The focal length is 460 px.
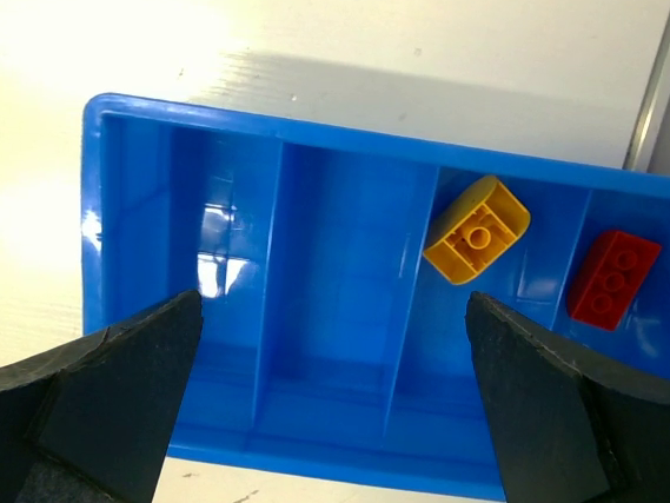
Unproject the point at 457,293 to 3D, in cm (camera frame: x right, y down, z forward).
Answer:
(8.5, 2.9, 31.9)

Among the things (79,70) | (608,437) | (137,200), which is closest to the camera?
(608,437)

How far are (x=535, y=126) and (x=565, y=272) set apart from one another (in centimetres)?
9.7

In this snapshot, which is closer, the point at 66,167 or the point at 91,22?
the point at 91,22

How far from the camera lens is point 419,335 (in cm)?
33.0

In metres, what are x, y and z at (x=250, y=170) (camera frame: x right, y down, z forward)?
(-0.055, -0.053, 0.303)

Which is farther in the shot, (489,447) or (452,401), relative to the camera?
(452,401)

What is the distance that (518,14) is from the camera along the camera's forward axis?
269 millimetres

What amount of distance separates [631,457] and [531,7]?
280mm

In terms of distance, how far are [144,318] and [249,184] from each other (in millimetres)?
198

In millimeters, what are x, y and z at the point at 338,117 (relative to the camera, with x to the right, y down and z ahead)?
(2, -85, 292)

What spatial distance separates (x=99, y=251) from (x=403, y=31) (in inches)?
8.35

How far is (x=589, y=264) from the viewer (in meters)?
0.293

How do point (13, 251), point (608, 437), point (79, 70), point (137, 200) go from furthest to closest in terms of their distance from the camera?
1. point (13, 251)
2. point (79, 70)
3. point (137, 200)
4. point (608, 437)

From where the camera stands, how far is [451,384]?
339 millimetres

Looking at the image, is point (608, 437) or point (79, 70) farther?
point (79, 70)

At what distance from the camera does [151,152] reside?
0.891 feet

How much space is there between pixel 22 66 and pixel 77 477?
0.983 ft

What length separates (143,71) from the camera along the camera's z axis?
0.948 ft

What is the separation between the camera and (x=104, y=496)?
0.311 feet

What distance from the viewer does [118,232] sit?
248 mm

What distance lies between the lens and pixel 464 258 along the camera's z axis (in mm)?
264

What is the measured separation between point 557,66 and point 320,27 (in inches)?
5.77
